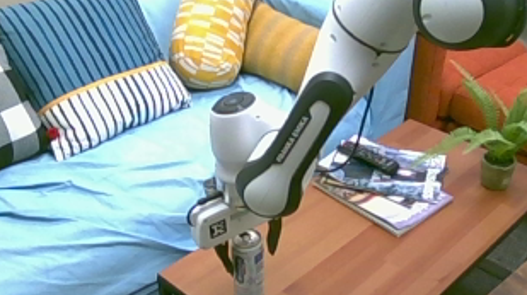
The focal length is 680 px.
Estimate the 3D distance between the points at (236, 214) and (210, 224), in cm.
5.0
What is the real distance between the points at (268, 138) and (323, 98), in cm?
16.5
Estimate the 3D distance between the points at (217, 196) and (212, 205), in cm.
1.7
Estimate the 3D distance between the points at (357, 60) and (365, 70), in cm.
1.8
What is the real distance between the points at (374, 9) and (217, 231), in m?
0.481
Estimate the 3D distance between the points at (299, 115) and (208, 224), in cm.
30.7
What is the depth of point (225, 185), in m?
1.086
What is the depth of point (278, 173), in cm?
94.0
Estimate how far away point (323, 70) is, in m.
0.867
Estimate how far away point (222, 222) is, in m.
1.133
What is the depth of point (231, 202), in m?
1.107
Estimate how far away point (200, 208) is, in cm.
110.4
